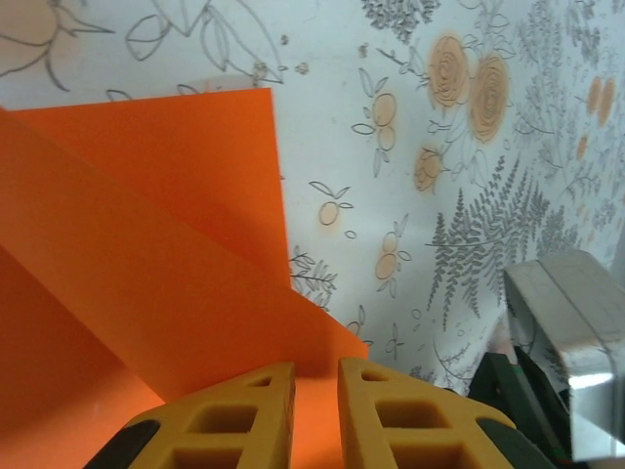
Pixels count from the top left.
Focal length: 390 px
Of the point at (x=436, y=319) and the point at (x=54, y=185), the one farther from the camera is the point at (x=436, y=319).
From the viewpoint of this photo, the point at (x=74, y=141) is 0.074 metres away.
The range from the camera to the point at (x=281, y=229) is 0.115 metres.
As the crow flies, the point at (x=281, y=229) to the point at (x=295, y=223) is 0.006 metres.
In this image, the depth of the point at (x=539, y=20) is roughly 0.201 metres.
